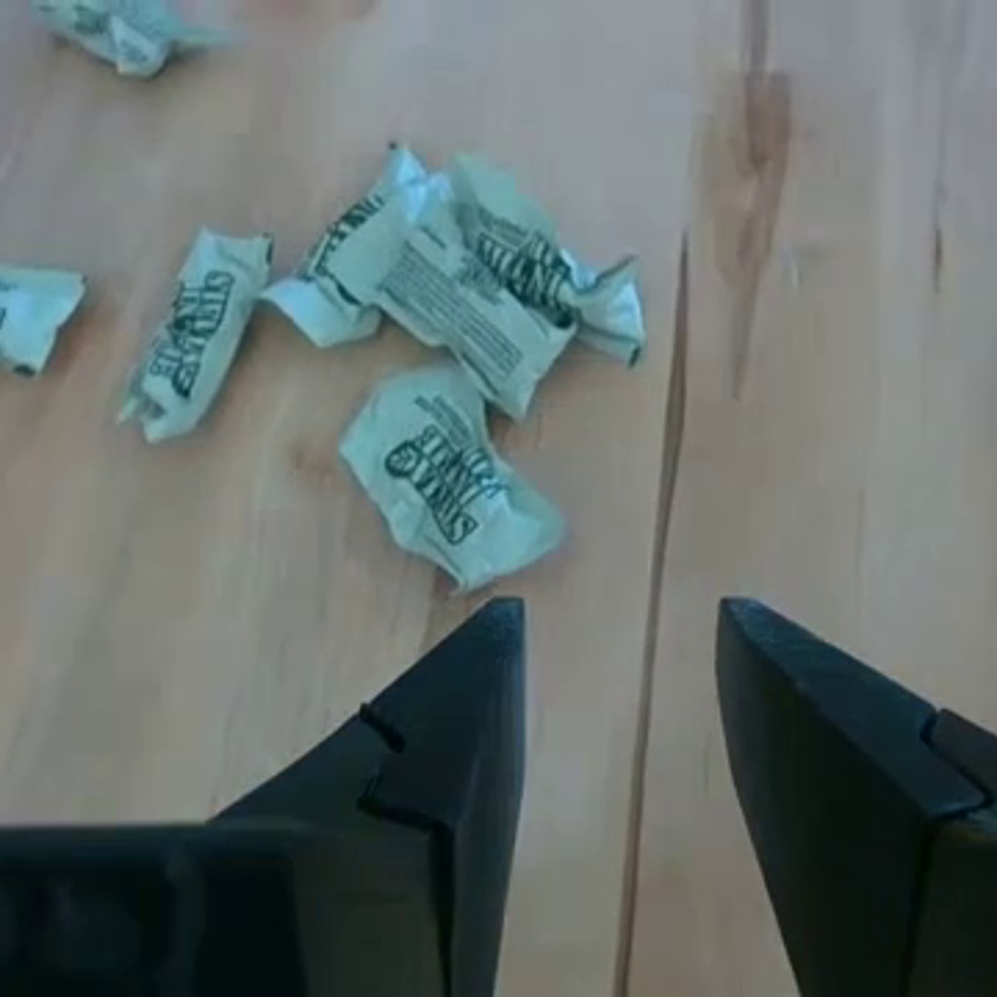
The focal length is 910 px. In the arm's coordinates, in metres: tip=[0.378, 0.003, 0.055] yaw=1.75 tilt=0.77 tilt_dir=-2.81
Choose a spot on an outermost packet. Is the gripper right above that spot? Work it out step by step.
Outermost packet: at (328, 314)
Where the gripper would land: (659, 727)
Gap right in the picture ≈ -0.068 m
Gap up in the picture ≈ 0.086 m
Picture right, in the arm's axes = (cos(yaw), sin(yaw)) = (cos(1.75), sin(1.75)) = (-0.178, 0.984)
Picture up, in the arm's axes = (-sin(yaw), cos(yaw)) = (-0.984, -0.178)
Move = gap right × picture right + gap up × picture up = -0.068 × (-0.178, 0.984) + 0.086 × (-0.984, -0.178) = (-0.073, -0.082) m
Goal = tip + move = (0.378, 0.003) + (-0.073, -0.082) = (0.305, -0.079) m
Distance to move = √((-0.073)² + (-0.082)²) = 0.110 m
Lined up (within 0.02 m)? 0.110 ≥ 0.02, so no
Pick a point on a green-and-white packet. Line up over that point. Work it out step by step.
Green-and-white packet: at (175, 386)
Where the gripper would land: (659, 727)
Gap right in the picture ≈ -0.099 m
Gap up in the picture ≈ 0.070 m
Picture right, in the arm's axes = (cos(yaw), sin(yaw)) = (cos(1.75), sin(1.75)) = (-0.178, 0.984)
Picture up, in the arm's axes = (-sin(yaw), cos(yaw)) = (-0.984, -0.178)
Move = gap right × picture right + gap up × picture up = -0.099 × (-0.178, 0.984) + 0.070 × (-0.984, -0.178) = (-0.051, -0.110) m
Goal = tip + move = (0.378, 0.003) + (-0.051, -0.110) = (0.327, -0.107) m
Distance to move = √((-0.051)² + (-0.110)²) = 0.121 m
Already lined up (within 0.02 m)? 0.121 ≥ 0.02, so no
